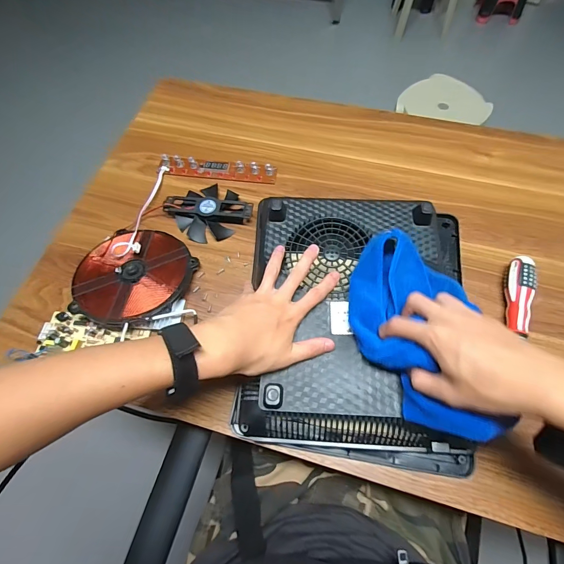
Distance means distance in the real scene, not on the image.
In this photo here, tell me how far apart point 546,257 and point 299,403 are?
41.7cm

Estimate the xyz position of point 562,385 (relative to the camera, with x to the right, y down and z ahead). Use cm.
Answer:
(20.4, 7.5, 24.0)

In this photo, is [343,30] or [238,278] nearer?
[238,278]

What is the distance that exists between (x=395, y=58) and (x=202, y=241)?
2.353 m

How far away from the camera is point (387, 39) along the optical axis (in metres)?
2.093

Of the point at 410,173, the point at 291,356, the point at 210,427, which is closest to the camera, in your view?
the point at 291,356

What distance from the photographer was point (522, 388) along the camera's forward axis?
0.828 feet

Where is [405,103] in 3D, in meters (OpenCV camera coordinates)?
(0.398, -0.579, 1.043)

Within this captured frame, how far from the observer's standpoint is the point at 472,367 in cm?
27.4

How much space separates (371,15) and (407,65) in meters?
0.389

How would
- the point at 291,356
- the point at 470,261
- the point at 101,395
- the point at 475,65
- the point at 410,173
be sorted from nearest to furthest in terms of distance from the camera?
the point at 101,395
the point at 291,356
the point at 470,261
the point at 410,173
the point at 475,65

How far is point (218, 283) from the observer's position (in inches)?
19.12

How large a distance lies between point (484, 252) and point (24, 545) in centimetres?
64.8

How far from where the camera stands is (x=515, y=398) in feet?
0.836

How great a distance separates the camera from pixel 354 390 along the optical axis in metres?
0.364

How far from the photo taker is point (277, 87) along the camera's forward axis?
7.757ft

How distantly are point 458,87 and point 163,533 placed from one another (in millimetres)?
1309

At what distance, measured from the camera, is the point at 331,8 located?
198.8 cm

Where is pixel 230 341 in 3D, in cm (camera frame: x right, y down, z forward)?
(-5.0, 5.7, 32.5)

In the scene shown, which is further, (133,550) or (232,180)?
(232,180)

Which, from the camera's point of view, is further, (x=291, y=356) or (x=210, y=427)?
(x=210, y=427)

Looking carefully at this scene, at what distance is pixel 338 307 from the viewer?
406 mm

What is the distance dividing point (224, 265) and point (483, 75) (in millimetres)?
2394
